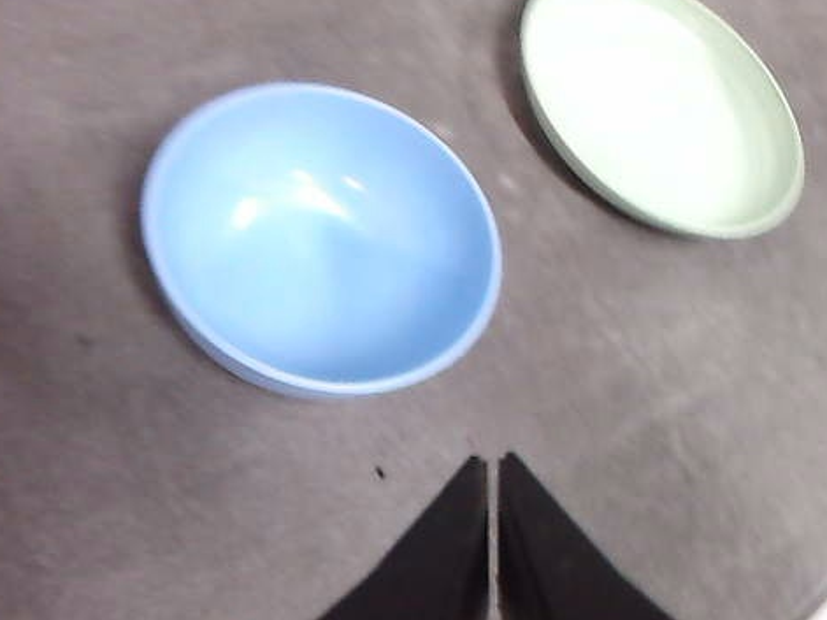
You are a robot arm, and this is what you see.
Should the blue bowl at x=325, y=237 go down or up in the frame in order to reach the green plate at x=661, y=99? Answer: up
is the green plate at x=661, y=99 sitting to the left of the fingers? Write 1 for yes and 0 for no. Answer: 0
Versus the blue bowl at x=325, y=237, is the green plate at x=661, y=99 further right or further left in the image? Answer: right
To reach the blue bowl at x=325, y=237, which is stationary, would the green plate at x=661, y=99 move closer to the camera or farther from the camera? Answer: closer
